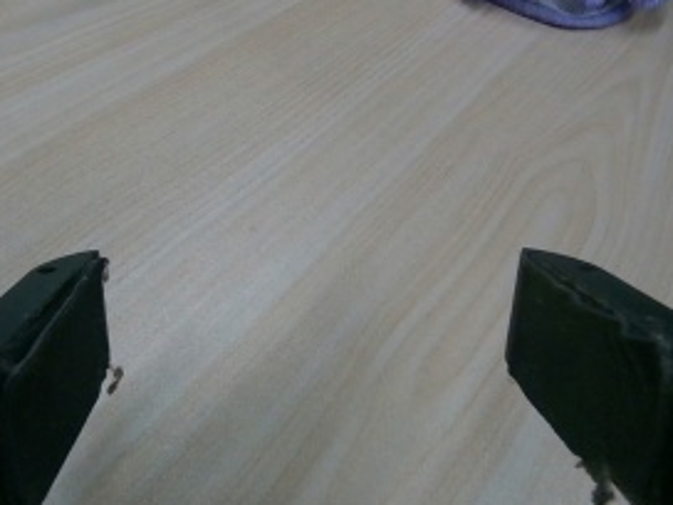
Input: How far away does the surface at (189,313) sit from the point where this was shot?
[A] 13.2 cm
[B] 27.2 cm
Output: A
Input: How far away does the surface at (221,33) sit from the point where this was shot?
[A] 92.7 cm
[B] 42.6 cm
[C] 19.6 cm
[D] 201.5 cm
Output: C
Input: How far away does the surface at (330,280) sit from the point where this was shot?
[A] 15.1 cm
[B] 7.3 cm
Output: A
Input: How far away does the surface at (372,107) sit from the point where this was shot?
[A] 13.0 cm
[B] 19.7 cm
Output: B
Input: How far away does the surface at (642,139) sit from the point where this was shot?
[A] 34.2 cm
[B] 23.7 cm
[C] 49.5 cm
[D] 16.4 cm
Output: B
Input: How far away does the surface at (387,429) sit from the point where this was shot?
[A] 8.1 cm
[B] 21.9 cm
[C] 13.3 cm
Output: C
